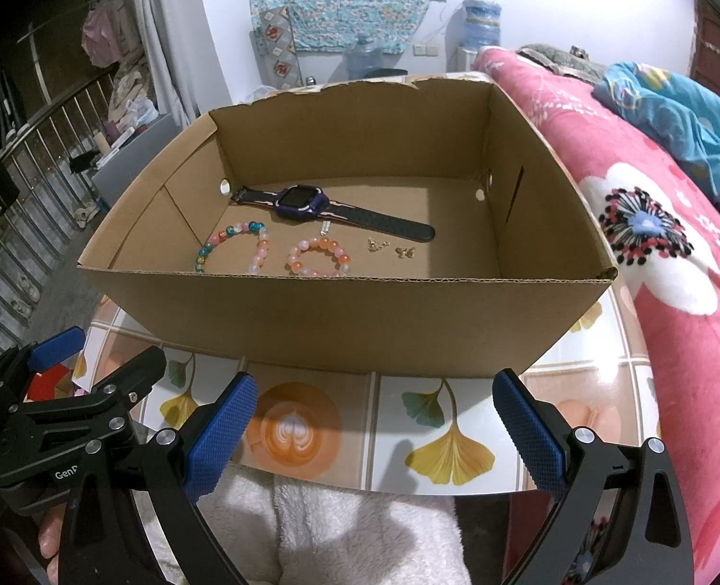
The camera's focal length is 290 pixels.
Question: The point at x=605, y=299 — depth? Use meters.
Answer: ~0.173 meters

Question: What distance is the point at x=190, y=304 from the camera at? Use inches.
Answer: ~5.2 inches

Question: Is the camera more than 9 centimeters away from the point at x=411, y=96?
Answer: yes

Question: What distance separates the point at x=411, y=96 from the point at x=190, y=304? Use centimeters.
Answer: ~24.0 centimeters

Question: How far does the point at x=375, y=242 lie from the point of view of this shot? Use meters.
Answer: ~0.244 meters

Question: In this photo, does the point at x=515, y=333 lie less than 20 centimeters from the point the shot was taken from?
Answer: yes

